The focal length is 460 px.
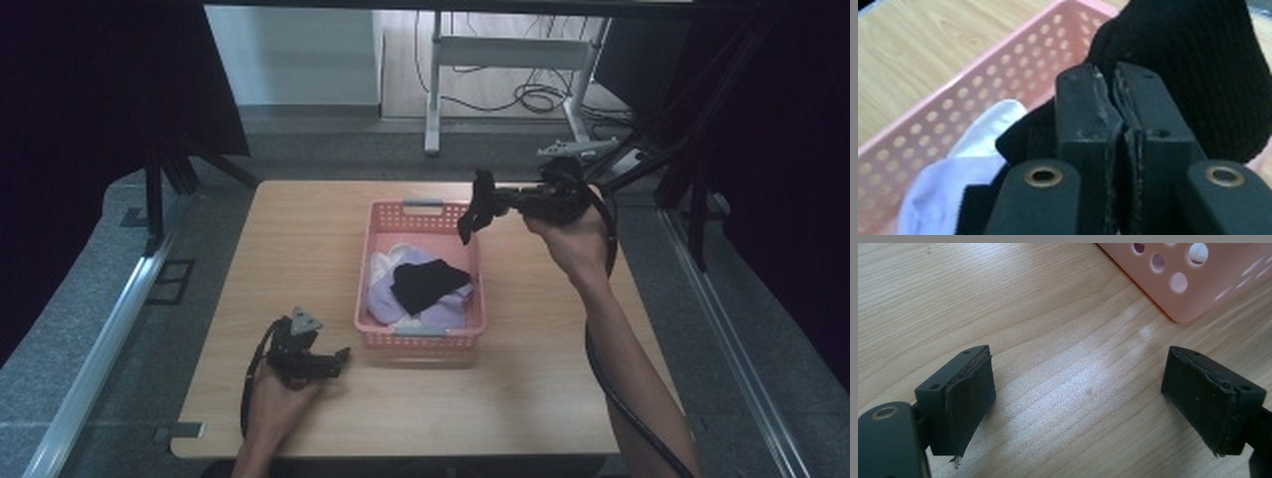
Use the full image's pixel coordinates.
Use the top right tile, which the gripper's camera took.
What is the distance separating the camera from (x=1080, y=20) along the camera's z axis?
1.305 feet

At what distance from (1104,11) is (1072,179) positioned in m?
0.318

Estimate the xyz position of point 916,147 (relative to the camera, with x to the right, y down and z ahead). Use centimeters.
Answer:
(-11.5, 2.2, 35.7)

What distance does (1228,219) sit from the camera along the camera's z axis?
6.2cm

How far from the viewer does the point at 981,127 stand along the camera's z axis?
393 millimetres

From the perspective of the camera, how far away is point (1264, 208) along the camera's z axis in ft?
0.211

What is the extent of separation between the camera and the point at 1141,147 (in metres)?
0.078

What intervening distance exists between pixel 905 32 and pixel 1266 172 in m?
0.400

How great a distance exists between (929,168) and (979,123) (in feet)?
0.177

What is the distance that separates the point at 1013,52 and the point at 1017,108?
0.052 metres

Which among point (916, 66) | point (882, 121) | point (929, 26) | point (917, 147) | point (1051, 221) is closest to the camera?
point (1051, 221)

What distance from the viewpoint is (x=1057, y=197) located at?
0.220ft

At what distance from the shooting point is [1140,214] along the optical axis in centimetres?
8.0

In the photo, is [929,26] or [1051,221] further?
[929,26]

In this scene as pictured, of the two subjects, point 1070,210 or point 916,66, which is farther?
point 916,66

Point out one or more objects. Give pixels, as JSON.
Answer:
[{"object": "small black knitted cloth", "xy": [1192, 49]}]

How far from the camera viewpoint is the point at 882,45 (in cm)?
51.3

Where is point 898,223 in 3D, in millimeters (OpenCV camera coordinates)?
(-127, 80, 358)
